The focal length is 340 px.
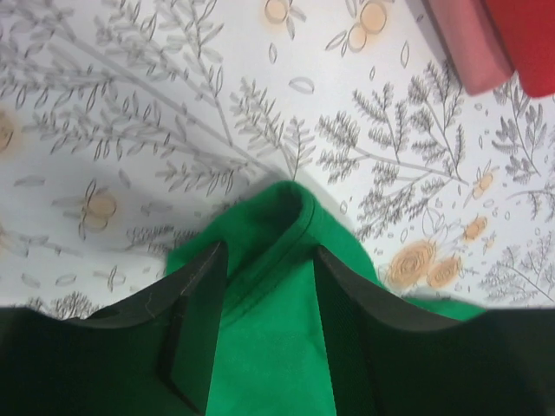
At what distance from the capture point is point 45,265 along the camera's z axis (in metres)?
0.133

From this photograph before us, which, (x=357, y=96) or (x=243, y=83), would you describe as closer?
(x=243, y=83)

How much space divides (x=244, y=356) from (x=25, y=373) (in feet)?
0.539

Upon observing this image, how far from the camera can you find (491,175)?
0.214 metres

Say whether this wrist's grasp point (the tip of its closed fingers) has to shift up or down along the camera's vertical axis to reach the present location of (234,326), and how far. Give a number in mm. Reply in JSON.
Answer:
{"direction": "down", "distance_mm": 39}

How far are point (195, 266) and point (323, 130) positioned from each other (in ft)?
0.271

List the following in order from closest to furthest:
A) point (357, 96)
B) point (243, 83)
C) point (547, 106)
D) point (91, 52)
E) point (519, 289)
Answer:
point (91, 52)
point (243, 83)
point (357, 96)
point (547, 106)
point (519, 289)

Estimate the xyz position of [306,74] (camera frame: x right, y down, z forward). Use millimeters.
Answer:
(14, -55, 136)

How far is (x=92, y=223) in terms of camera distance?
132mm

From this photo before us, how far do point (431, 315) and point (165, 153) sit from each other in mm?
104

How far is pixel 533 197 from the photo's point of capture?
0.247 metres

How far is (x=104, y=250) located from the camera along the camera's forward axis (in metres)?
0.140

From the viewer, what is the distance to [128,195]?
13.2 cm

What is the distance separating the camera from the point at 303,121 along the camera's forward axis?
146 mm

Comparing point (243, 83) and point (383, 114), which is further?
point (383, 114)

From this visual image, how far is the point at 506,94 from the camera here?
0.184m

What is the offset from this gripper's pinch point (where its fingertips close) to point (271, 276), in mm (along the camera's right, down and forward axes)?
(2, 11, 2)

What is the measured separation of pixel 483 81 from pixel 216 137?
0.405 ft

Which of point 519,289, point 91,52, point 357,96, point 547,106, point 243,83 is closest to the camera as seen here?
point 91,52

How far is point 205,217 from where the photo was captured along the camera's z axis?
150mm

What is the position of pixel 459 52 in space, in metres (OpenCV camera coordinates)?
(0.081, -0.068, 0.144)

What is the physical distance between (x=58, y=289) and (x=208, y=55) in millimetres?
111

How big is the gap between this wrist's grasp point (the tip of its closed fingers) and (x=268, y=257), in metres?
0.003

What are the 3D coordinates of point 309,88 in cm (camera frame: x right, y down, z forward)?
(1.6, -5.0, 13.9)

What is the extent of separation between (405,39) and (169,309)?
143mm

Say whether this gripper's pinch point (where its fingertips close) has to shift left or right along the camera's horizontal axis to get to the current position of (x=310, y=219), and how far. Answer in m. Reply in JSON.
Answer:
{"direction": "right", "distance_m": 0.018}

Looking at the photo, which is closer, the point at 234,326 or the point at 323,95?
the point at 323,95
